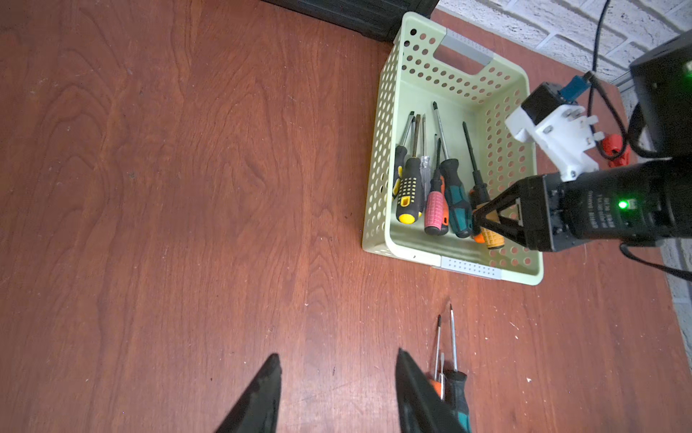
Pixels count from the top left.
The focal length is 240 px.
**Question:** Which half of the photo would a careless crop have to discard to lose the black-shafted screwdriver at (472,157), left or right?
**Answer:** right

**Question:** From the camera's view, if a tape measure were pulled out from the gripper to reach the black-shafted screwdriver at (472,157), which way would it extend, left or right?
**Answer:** right

